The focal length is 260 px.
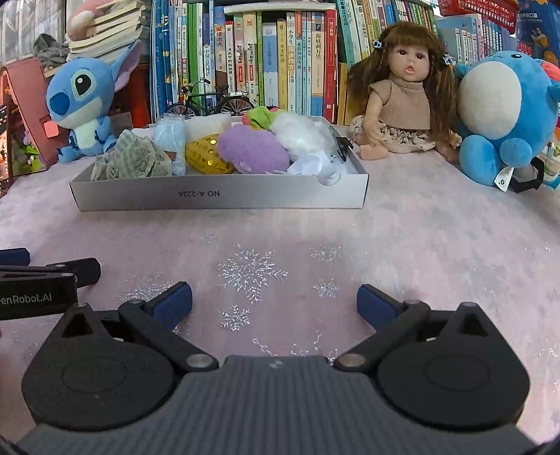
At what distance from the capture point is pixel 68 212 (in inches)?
9.02

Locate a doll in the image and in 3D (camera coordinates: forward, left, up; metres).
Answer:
[403, 98], at (0.340, -0.197, 0.197)

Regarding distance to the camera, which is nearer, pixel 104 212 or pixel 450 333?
pixel 450 333

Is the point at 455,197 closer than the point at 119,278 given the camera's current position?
No

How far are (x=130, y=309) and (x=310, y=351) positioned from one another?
0.09 m

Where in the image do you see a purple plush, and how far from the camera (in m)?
(251, 149), 0.247 m

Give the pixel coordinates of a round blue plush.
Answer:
(504, 105)

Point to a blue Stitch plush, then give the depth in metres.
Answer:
(82, 102), 0.295 metres

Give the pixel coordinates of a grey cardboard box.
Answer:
(216, 196)

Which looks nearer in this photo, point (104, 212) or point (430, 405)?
point (430, 405)

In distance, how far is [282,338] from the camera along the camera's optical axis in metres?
0.13

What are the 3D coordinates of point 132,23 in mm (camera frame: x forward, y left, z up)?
(319, 269, 373)

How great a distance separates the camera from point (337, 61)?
16.29 inches

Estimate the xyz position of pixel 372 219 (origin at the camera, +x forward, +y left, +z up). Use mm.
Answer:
(223, -85, 4)

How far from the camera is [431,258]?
0.18 m

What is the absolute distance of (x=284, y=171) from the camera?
0.26 meters

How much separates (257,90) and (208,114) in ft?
0.35

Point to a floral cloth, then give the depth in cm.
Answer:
(131, 161), 21.7 cm

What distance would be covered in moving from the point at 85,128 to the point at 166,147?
0.22m

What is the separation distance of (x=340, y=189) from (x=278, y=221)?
0.197 feet

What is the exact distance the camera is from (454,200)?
25.6cm

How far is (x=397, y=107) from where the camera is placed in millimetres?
347

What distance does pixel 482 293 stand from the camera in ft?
0.49
